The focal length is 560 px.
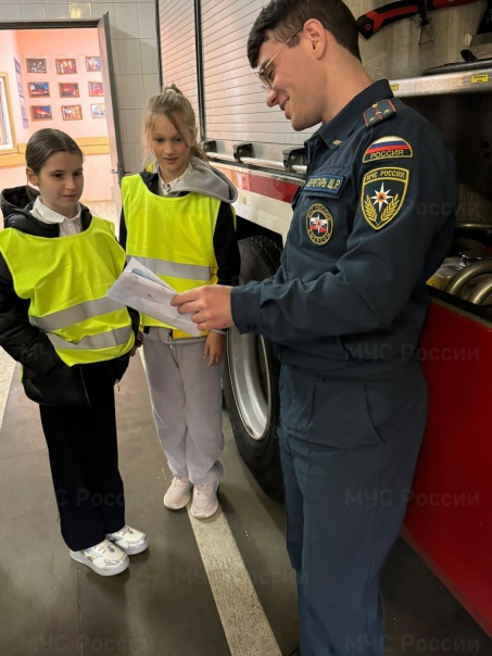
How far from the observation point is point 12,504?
105 inches

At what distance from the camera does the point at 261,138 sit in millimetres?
2285

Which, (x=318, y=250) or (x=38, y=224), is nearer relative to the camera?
(x=318, y=250)

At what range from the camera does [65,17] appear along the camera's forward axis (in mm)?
6032

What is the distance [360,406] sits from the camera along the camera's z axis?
1.29m

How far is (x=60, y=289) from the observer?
5.97 feet

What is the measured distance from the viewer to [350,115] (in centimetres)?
124

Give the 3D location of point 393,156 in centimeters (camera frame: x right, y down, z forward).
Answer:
(28, -33, 109)

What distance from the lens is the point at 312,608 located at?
57.5 inches

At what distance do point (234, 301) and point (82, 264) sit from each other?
0.79 metres

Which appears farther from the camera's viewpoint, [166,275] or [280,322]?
[166,275]

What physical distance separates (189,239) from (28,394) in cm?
80

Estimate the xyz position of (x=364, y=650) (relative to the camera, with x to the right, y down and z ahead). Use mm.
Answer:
(303, 829, 1481)

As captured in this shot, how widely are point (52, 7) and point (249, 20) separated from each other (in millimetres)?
4902

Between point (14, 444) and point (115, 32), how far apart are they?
4991 mm

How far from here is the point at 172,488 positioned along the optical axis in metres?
2.63

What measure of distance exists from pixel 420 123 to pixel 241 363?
1950mm

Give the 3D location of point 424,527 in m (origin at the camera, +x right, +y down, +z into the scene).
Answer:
(0.49, 0.55, 1.58)

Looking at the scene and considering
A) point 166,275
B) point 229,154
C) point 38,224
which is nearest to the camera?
point 38,224

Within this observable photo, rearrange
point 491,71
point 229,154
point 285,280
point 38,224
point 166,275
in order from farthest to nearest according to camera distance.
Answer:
point 229,154 > point 166,275 > point 38,224 > point 285,280 > point 491,71

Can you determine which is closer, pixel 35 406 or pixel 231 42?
pixel 231 42

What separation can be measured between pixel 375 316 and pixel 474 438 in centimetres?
44

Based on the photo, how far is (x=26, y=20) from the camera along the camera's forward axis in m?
5.90
